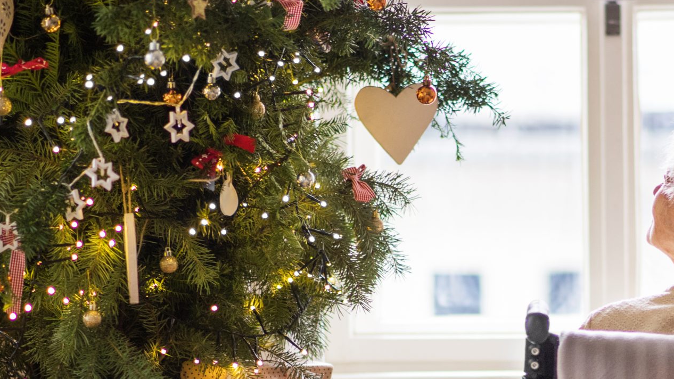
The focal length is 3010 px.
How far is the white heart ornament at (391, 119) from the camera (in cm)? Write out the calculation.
Opposite edges: (360, 88), (416, 144)
Actual size: about 11.4 cm
Apparent size = sqrt((416 - 360)^2 + (144 - 88)^2) = 79 px
Distance = focal length * actual size / apparent size = 3010 * 11.4 / 79 = 434.4 cm
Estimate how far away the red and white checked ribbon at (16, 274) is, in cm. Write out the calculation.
Opposite edges: (18, 246), (15, 310)
Actual size: about 8.7 cm
Apparent size = sqrt((18 - 15)^2 + (310 - 246)^2) = 64 px
Distance = focal length * actual size / apparent size = 3010 * 8.7 / 64 = 409.2 cm
